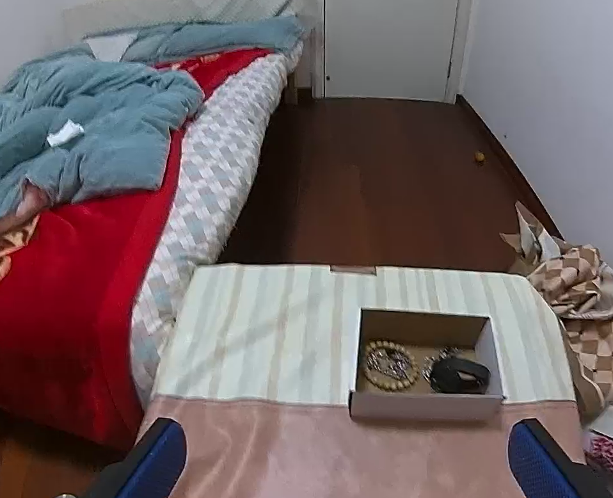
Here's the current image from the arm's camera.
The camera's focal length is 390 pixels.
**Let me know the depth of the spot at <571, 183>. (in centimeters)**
~115.0 centimeters.

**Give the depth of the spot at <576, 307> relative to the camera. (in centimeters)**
~79.1 centimeters.

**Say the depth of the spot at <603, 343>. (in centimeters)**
~73.0 centimeters.

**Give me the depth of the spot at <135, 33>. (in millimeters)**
~1891 millimeters.

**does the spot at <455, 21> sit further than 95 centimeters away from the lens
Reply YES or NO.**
YES.

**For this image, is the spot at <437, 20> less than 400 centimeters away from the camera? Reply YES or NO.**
YES.

